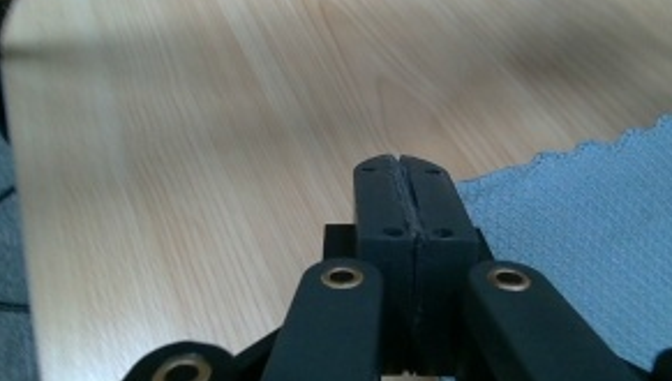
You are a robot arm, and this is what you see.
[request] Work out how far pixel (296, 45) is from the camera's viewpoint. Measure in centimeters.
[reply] 21.7 centimeters
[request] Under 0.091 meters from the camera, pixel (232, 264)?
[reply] nope
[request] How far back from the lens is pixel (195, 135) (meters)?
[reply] 0.188 meters
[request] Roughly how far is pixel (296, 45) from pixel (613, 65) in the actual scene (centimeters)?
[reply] 14.1 centimeters
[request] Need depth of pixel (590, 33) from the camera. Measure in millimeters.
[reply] 230 millimeters
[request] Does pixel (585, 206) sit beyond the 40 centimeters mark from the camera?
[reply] nope
